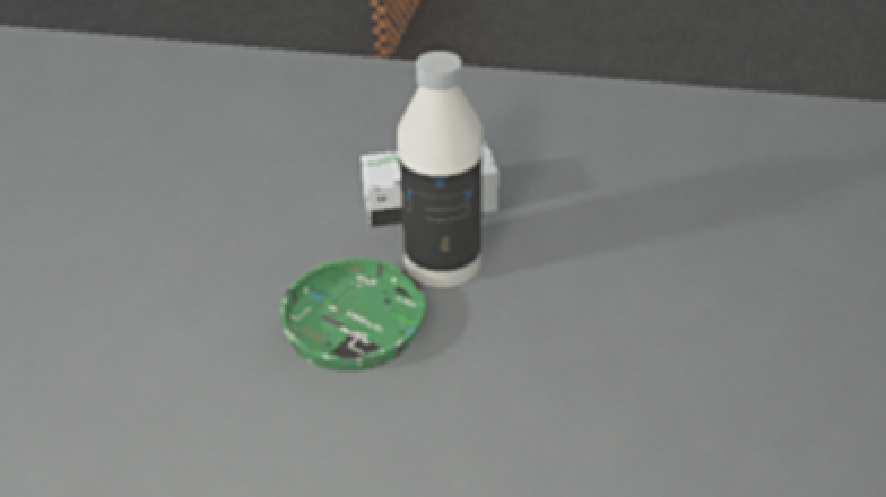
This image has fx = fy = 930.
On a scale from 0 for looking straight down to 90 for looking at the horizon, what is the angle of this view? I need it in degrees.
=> ~49 deg
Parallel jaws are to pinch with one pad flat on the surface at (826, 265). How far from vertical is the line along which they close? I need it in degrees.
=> ~0 deg
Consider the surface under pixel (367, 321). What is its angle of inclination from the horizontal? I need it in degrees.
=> ~0 deg
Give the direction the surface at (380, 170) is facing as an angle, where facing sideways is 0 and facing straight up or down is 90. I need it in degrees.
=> ~90 deg
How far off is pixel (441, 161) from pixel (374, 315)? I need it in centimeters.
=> ~13.0 cm
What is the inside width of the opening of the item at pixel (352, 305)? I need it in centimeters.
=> ~9.9 cm
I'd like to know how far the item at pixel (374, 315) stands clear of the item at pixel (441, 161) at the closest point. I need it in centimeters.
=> ~1.1 cm
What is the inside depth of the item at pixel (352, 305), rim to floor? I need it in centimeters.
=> ~1.3 cm
